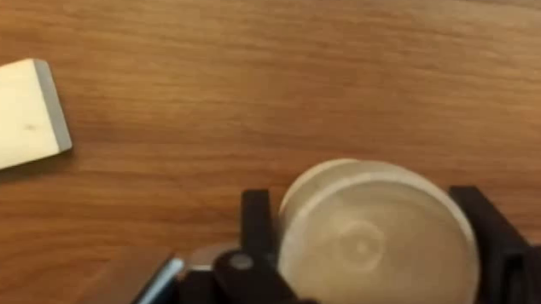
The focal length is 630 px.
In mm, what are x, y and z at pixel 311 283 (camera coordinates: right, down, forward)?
(10, 32, 149)

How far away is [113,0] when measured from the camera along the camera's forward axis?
201 mm

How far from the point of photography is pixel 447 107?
20.3cm

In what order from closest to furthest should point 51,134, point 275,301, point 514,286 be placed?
point 275,301, point 514,286, point 51,134

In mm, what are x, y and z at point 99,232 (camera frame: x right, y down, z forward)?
(-57, 27, 208)

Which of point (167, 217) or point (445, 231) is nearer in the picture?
point (445, 231)

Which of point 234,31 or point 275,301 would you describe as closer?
point 275,301

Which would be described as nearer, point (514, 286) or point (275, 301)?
point (275, 301)

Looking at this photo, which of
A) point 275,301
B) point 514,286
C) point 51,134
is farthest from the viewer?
point 51,134

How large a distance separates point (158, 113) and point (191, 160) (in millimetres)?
19

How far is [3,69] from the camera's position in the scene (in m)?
0.189

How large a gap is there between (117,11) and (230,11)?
0.120ft

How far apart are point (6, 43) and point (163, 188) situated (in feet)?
0.228

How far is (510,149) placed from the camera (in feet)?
0.669

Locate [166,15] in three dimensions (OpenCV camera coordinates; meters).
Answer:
(-0.033, -0.044, 0.201)

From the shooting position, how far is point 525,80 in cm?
20.2

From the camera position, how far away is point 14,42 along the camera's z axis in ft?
0.665

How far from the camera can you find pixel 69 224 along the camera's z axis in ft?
0.681

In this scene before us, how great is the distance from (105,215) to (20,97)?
0.047 m

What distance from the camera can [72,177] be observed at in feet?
0.676

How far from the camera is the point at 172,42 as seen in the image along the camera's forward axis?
202 mm

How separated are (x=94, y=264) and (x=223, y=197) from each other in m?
0.049

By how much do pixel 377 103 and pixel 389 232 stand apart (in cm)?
6.6
